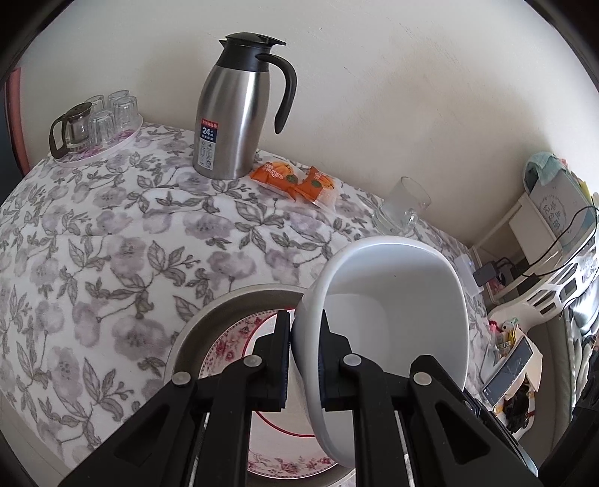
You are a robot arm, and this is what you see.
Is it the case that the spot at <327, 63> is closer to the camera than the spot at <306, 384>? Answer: Nope
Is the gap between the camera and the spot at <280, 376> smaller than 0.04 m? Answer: Nope
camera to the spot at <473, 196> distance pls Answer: About 0.512 m
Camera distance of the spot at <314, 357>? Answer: About 0.077 m
